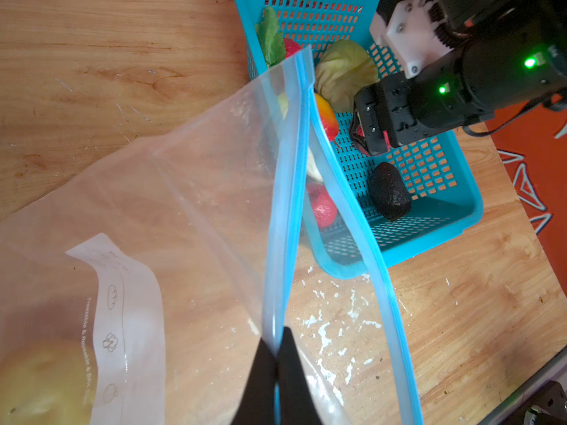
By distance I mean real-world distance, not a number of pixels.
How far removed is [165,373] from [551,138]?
0.828m

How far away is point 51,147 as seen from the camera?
260 mm

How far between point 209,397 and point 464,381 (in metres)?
0.378

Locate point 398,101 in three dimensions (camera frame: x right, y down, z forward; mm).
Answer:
(113, -103, 237)

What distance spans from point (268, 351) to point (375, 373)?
0.329m

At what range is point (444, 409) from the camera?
0.359 meters

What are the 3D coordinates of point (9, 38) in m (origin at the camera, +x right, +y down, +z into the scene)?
(-0.333, -0.197, 0.268)

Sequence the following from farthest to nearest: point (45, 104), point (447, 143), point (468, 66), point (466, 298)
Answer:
point (466, 298)
point (447, 143)
point (45, 104)
point (468, 66)

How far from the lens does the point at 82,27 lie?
0.301 m

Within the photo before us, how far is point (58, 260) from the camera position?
242 mm

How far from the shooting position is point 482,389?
390mm

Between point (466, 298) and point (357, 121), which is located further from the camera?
point (466, 298)

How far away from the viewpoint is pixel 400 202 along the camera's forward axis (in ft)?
1.160

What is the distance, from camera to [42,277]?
235mm

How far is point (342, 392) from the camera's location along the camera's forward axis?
315 mm

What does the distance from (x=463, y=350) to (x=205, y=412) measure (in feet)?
1.286

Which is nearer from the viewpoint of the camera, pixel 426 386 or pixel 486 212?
pixel 426 386
